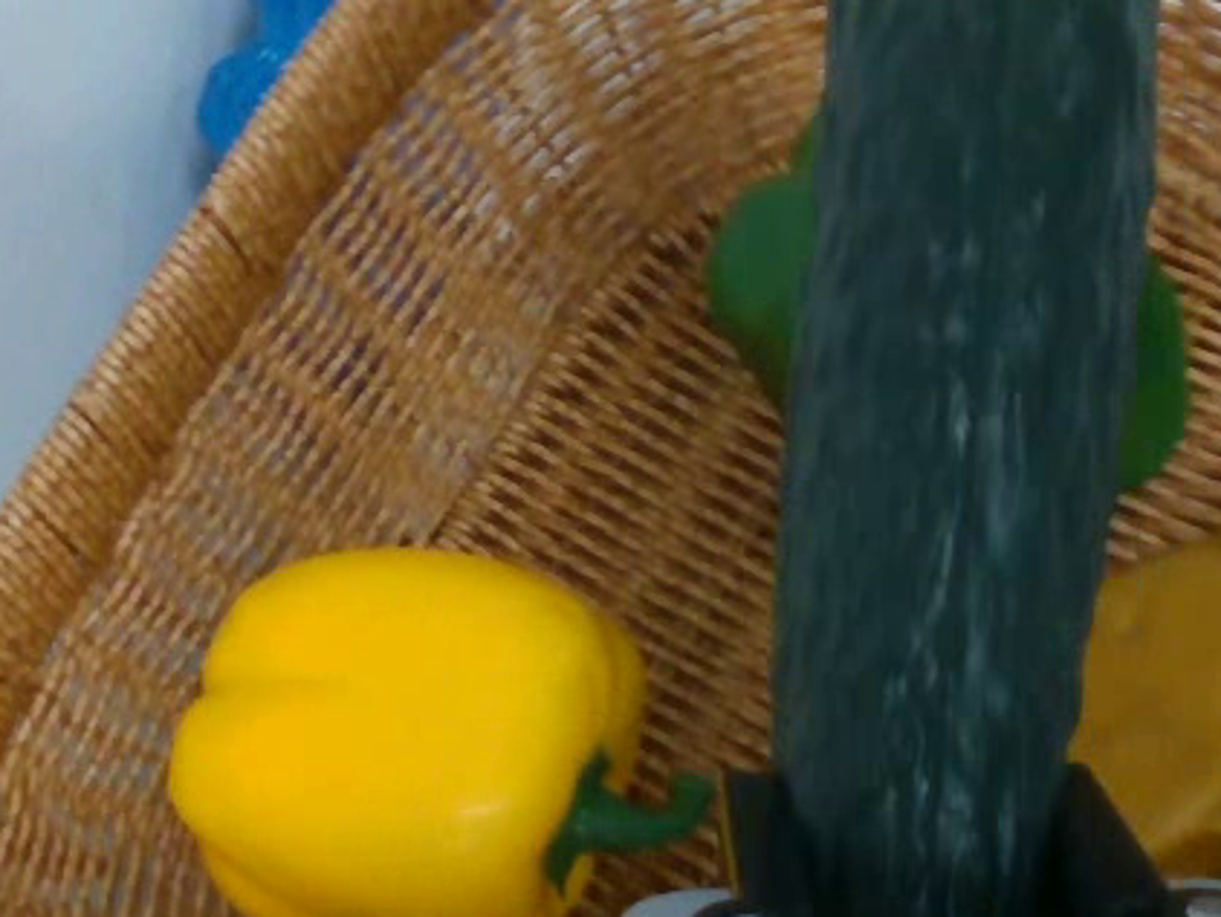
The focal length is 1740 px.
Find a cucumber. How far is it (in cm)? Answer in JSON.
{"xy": [962, 501], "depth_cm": 16.3}
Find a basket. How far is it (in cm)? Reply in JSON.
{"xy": [82, 643], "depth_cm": 34.3}
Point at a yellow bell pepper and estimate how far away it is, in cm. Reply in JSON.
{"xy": [412, 750], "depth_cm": 30.3}
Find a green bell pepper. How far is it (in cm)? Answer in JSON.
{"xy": [765, 261], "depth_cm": 29.1}
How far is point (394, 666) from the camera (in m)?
0.309
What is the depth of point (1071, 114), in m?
0.158
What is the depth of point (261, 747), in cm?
30.6
